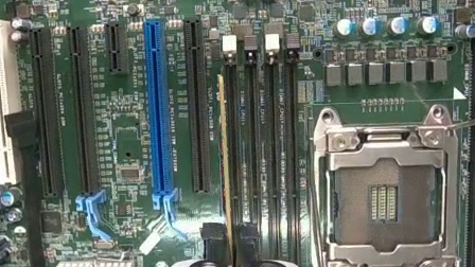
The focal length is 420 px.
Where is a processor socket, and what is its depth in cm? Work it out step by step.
Position in the image: (386, 188)
Edges: (318, 199), (456, 198)
Apparent size = √((456 - 318)² + (199 - 198)²) = 138 px
Actual size ≈ 7.2 cm
Distance = focal length · actual size / apparent size = 420 · 7.2 / 138 = 21.9 cm
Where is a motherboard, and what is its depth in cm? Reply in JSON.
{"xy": [209, 79], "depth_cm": 22.0}
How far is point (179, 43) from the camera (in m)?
0.220
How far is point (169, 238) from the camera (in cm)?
23.2
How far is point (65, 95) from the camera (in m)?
0.228
